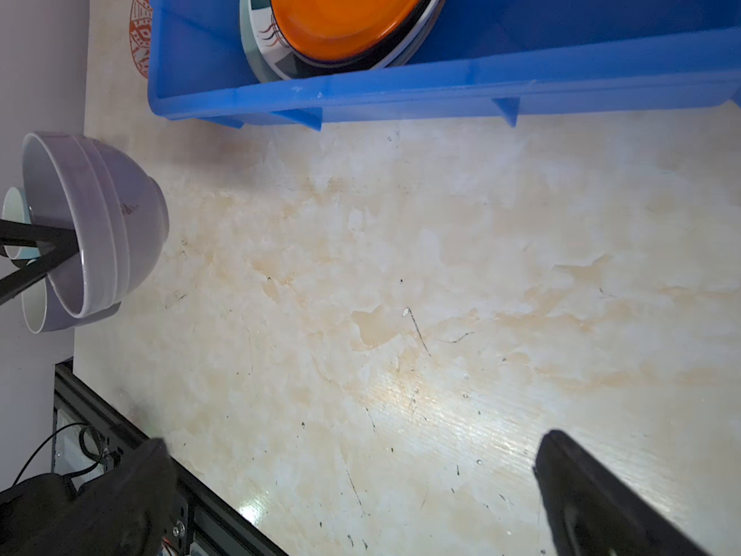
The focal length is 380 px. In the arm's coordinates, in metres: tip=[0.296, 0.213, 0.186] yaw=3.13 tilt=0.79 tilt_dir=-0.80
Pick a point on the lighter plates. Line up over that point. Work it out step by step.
Lighter plates: pixel (265, 53)
Going straight down, the gripper lands at: (512, 338)
Gap right in the image ≈ -0.167 m
Gap up in the image ≈ 0.200 m
Image right, in the arm's axes = (cos(yaw), sin(yaw)) = (cos(3.13), sin(3.13)) = (-1.000, 0.012)
Image up, in the arm's axes = (-sin(yaw), cos(yaw)) = (-0.012, -1.000)
Move = gap right × image right + gap up × image up = -0.167 × (-1.000, 0.012) + 0.200 × (-0.012, -1.000) = (0.165, -0.202) m
Goal = tip + move = (0.296, 0.213) + (0.165, -0.202) = (0.461, 0.011) m
Distance to move = √(0.165² + (-0.202)²) = 0.261 m
Lined up already (within 0.02 m)? 0.261 ≥ 0.02, so no
